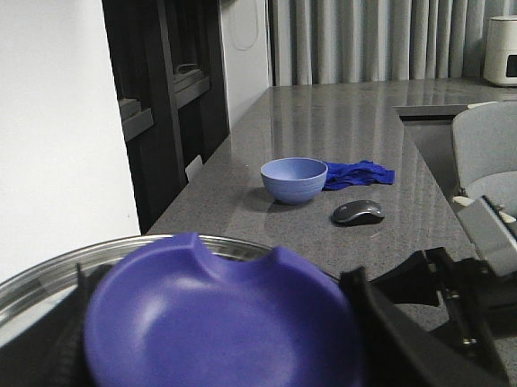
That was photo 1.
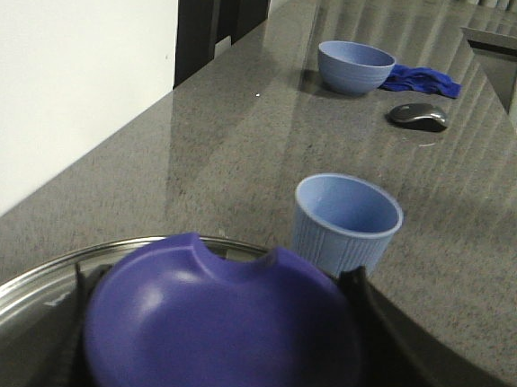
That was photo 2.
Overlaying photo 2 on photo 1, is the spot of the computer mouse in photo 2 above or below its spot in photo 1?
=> Above.
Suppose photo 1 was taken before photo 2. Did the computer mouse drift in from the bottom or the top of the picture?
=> The bottom.
